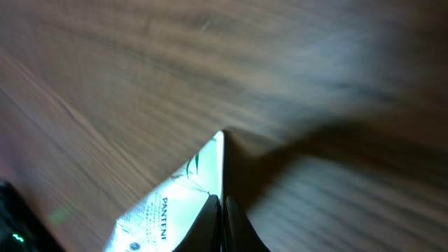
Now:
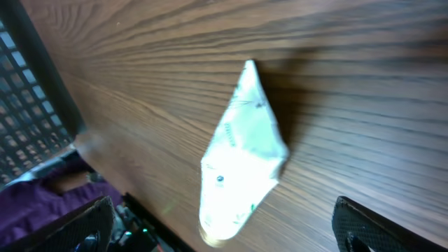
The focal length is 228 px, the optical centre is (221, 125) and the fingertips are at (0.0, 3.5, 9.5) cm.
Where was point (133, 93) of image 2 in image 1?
[48, 81]
